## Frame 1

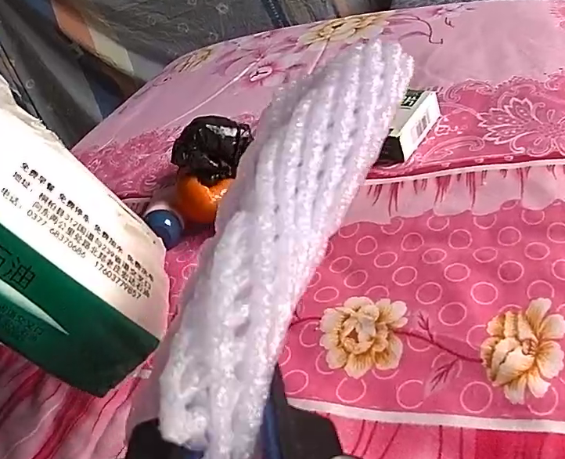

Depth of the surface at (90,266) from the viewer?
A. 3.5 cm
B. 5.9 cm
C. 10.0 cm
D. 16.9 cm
D.
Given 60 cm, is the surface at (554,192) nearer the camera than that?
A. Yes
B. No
A.
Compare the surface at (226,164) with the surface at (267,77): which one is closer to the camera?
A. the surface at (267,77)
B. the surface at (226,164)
B.
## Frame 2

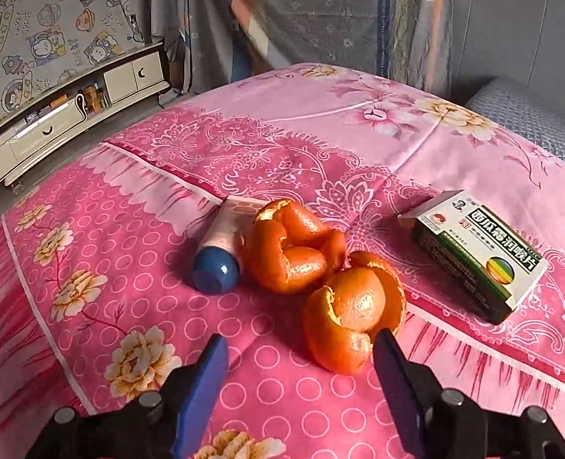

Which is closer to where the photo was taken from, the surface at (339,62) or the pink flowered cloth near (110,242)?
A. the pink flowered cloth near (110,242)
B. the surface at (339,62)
A.
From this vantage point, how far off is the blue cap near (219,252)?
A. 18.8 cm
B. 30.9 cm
A.
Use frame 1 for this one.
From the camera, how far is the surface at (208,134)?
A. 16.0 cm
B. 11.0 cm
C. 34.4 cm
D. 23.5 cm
C.
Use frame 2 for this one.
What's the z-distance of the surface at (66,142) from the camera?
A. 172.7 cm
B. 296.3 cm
A.
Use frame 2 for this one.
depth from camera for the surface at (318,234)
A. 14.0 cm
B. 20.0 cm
B.
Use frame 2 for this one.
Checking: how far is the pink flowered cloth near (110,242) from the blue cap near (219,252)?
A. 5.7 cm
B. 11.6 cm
B.
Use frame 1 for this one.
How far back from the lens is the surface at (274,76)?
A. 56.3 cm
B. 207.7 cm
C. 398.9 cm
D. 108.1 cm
A.
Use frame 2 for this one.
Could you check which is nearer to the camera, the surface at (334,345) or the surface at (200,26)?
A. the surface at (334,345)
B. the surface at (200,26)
A.
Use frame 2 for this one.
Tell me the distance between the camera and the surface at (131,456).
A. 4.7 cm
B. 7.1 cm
A.
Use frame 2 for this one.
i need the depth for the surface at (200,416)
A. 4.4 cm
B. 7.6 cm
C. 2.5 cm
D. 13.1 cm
B.
